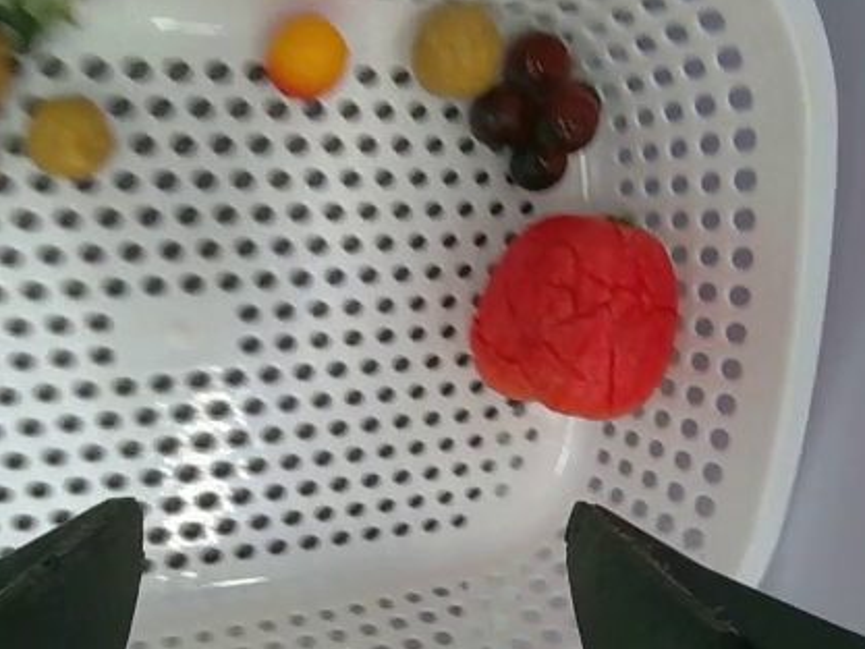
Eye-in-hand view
Query: Verify: TCP axis passes within 1 in of the crinkled red toy fruit at (577, 312). Format: JSON
Result: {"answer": false}
Query: How far forward is the crinkled red toy fruit at (577, 312), measured from the fingertips along where the gripper points, in inches? Format: JSON
Result: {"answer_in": 3.9}
Query: how far forward along the tool axis is the white perforated plastic basket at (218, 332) relative to the finger tips
I need it in inches. Format: JSON
Result: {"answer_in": 4.4}
Query: What advance is still needed to bring the fingertips level with the small orange ball, in inches? Format: JSON
Result: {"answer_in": 6.0}
Query: is it lined up with the white perforated plastic basket within 2 in or not
Format: JSON
Result: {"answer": false}
